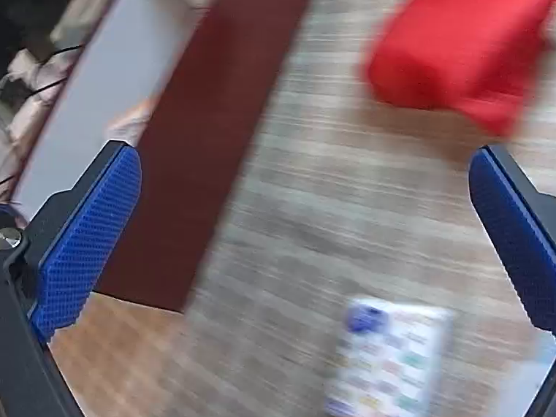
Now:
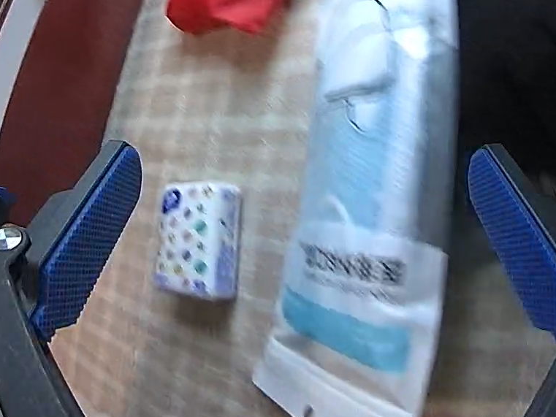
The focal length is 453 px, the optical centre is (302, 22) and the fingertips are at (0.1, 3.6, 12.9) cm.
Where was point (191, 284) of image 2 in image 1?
out of view
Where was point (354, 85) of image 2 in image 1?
out of view
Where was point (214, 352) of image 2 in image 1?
out of view
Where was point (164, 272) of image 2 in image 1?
[345, 399]
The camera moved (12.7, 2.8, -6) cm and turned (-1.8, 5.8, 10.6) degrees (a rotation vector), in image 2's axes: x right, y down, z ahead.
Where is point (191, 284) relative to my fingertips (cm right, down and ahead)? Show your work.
Match in image 1: out of view, so can't triangulate
Depth by eye ≈ 22.8 cm
Right of the camera ≈ -6.5 cm
Down from the camera ≈ 15.4 cm
Offset = (right, down, depth) - fingertips = (-6.5, 15.4, 22.8) - (0.1, 3.6, 12.9) = (-6.6, 11.8, 9.9) cm
If I closed now, would that point be between the fingertips? no
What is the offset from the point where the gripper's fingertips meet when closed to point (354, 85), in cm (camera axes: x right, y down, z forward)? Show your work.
Match in image 1: out of view, so can't triangulate
Depth by eye ≈ 20.3 cm
Right of the camera = (x - centre x) × depth / focal length = (354 - 302) × 20.3 / 453 = 2.3 cm
Down from the camera = (y - centre y) × depth / focal length = (85 - 22) × 20.3 / 453 = 2.8 cm
Offset = (right, down, depth) - fingertips = (2.3, 2.8, 20.3) - (0.1, 3.6, 12.9) = (2.2, -0.8, 7.4) cm
If I closed now, would that point be between the fingertips? no
